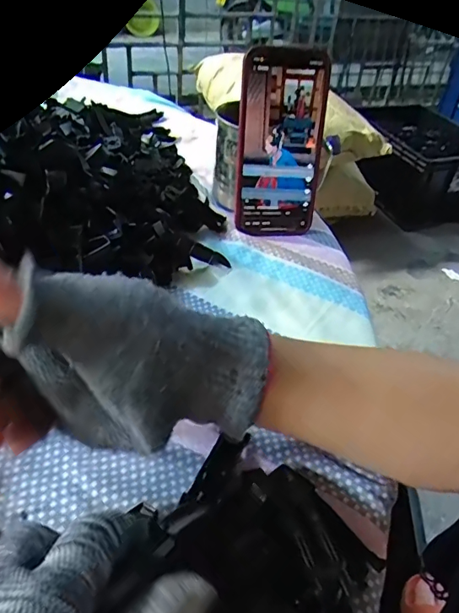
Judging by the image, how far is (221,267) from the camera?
16.49 inches

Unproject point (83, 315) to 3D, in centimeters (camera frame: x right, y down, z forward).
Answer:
(-5.6, 0.3, 18.7)

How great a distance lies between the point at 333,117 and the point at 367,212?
41.4 cm

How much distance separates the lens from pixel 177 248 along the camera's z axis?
1.360ft

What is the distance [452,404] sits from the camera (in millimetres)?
279

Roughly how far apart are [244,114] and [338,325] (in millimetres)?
204

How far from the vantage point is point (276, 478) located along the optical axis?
10.38 inches

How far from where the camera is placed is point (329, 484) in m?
0.28

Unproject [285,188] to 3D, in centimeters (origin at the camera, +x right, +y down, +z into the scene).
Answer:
(5.3, -11.1, 45.8)

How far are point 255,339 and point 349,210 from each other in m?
1.74

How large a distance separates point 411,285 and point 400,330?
0.47 meters

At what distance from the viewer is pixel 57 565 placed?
0.510ft

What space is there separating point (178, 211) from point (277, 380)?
252 mm

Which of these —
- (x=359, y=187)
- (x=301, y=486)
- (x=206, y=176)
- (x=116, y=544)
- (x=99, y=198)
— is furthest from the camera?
(x=359, y=187)

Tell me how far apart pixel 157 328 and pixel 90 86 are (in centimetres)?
69.9

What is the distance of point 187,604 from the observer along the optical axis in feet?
0.52

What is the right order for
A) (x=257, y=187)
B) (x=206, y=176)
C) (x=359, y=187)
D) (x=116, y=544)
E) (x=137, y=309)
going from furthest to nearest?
1. (x=359, y=187)
2. (x=206, y=176)
3. (x=257, y=187)
4. (x=137, y=309)
5. (x=116, y=544)

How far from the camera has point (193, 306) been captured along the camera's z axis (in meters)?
0.39

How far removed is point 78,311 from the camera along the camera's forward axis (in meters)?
0.19

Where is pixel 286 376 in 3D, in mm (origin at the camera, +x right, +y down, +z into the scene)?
(29, 35, 244)

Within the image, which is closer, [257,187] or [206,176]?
[257,187]

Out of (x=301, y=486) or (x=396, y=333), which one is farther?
(x=396, y=333)

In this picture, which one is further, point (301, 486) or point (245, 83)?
point (245, 83)
